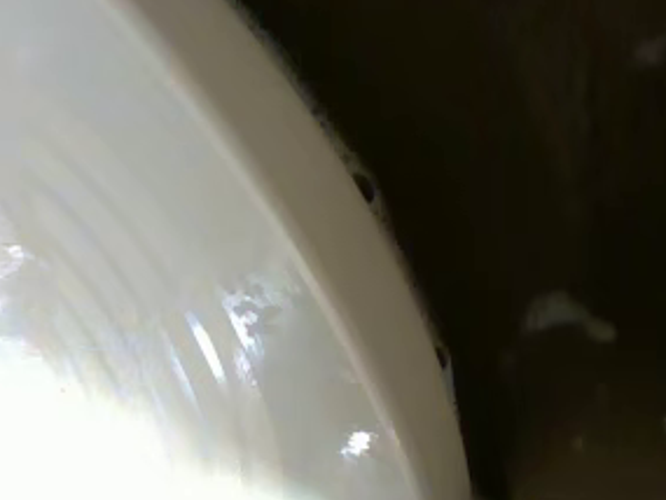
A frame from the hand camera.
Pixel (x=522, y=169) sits 2.7 inches from the camera.
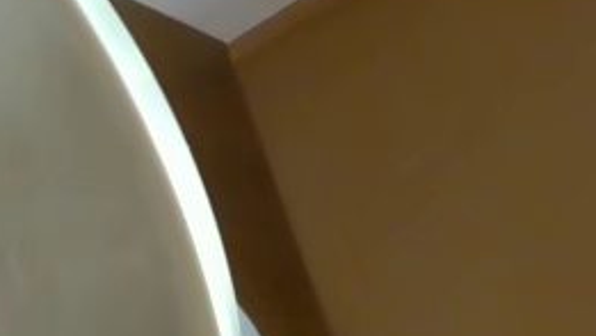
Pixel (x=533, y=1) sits 29.0 inches from the camera.
